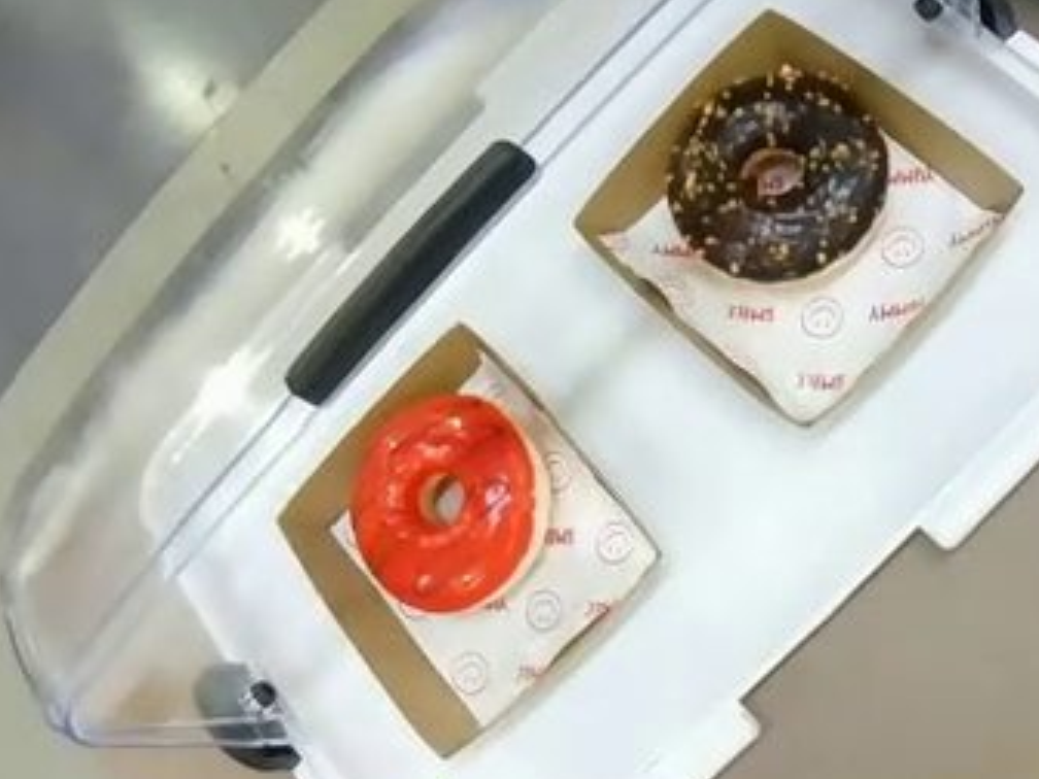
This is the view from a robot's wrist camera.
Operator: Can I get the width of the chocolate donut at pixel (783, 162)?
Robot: 92 millimetres
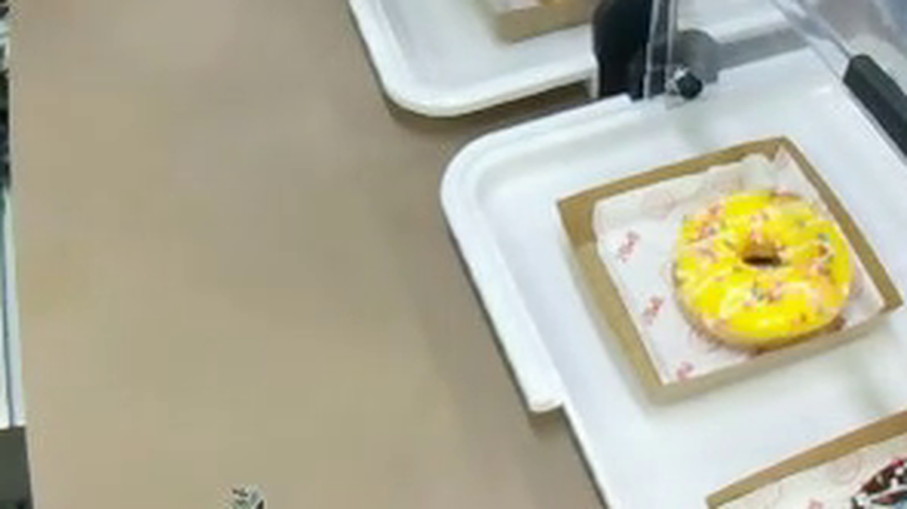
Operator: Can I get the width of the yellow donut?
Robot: 90 millimetres
